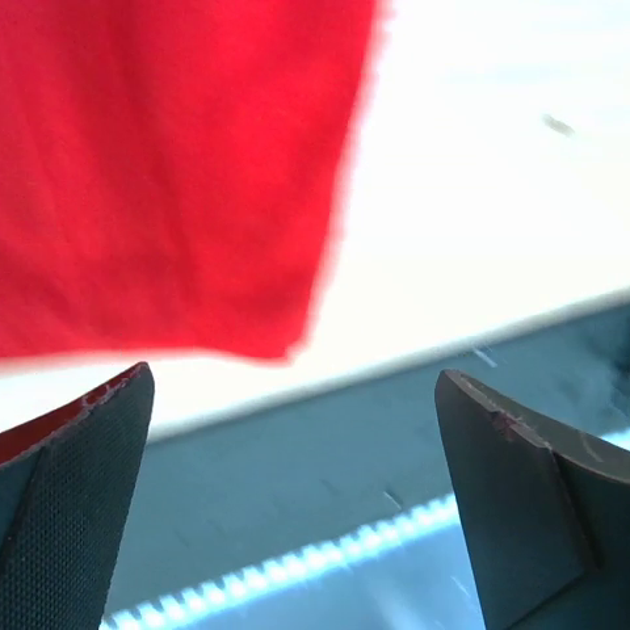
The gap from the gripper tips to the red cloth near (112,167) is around 3.3 inches.
